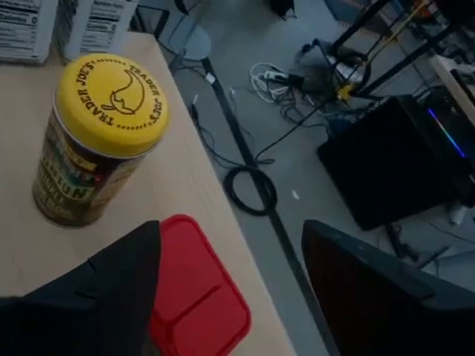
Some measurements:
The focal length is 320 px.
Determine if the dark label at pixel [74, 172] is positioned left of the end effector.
Yes.
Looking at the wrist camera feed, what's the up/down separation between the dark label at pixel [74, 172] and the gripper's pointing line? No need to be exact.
Up by 6 millimeters.
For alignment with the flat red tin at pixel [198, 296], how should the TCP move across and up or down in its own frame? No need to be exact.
Left by 12 millimeters, down by 45 millimeters.
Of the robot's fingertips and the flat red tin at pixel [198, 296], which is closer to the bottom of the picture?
The flat red tin at pixel [198, 296].
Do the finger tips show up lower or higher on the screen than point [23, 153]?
Lower.
